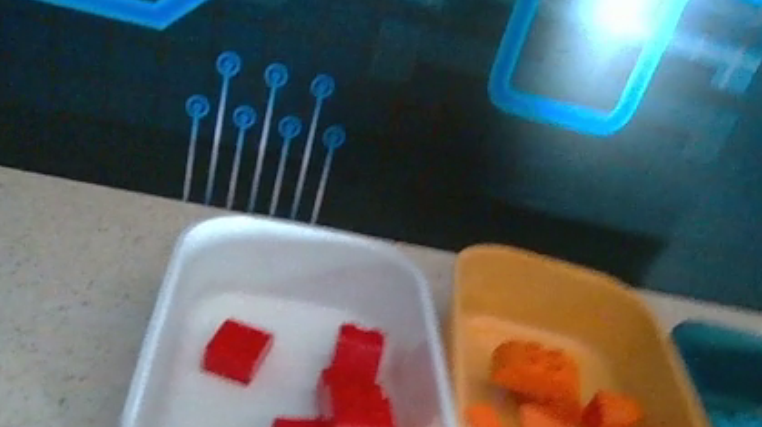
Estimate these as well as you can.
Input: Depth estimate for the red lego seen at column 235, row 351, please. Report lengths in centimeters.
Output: 43.9 centimeters
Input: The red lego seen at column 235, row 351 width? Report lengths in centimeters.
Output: 3.4 centimeters
